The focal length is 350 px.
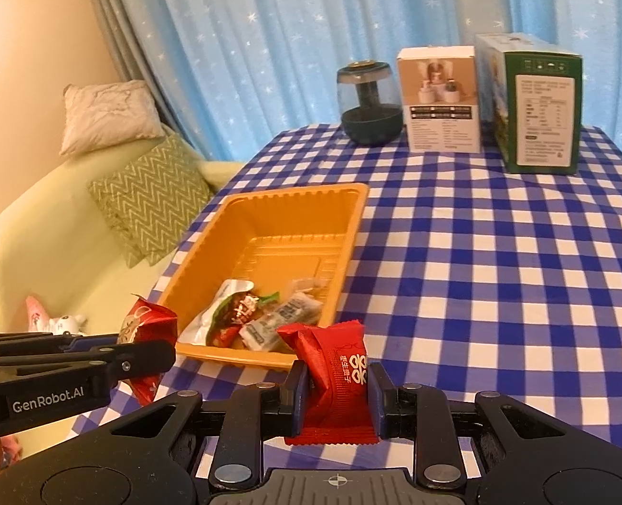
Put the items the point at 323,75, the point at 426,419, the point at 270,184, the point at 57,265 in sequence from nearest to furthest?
the point at 426,419 → the point at 270,184 → the point at 323,75 → the point at 57,265

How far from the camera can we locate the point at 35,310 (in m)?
1.023

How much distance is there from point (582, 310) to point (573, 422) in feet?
0.424

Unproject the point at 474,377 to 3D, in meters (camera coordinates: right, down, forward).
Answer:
(0.147, 0.111, 0.285)

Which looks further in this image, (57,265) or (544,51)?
(57,265)

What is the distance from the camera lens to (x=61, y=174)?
1.122 metres

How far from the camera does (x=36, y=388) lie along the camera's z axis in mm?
96

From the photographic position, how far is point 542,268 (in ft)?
1.151

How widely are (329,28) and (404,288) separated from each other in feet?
2.659

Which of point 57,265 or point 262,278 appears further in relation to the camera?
point 57,265

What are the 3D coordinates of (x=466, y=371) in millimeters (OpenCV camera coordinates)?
(142, 107, 293)

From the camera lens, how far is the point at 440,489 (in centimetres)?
4.9

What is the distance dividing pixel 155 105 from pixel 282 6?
80.3 centimetres

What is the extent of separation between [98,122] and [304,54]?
2.782ft

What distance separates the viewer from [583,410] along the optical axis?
0.220 m

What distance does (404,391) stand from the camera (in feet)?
0.309

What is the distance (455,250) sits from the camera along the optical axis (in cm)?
41.4

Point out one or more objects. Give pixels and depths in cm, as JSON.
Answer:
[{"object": "tray", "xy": [290, 203], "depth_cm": 49.7}, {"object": "red candy packet", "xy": [338, 375], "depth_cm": 13.1}]
